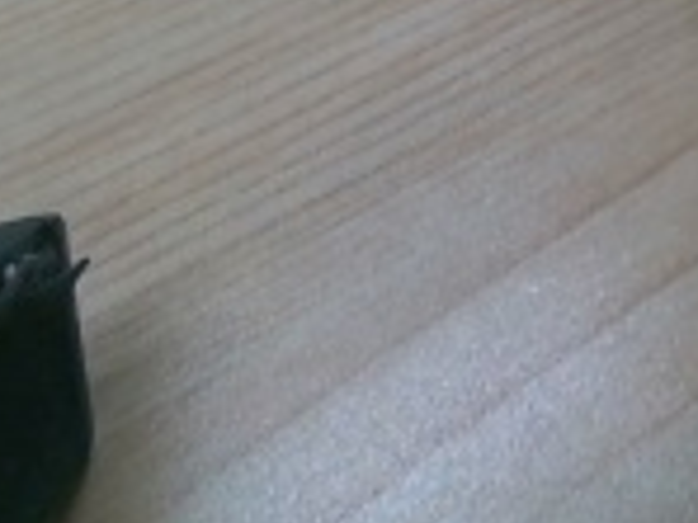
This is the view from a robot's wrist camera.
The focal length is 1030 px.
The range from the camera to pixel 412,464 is ten centimetres.
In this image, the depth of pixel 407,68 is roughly twelve centimetres.
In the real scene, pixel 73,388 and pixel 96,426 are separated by two centimetres, point to point.
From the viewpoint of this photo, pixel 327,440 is eleven centimetres away.
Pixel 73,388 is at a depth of nine centimetres.
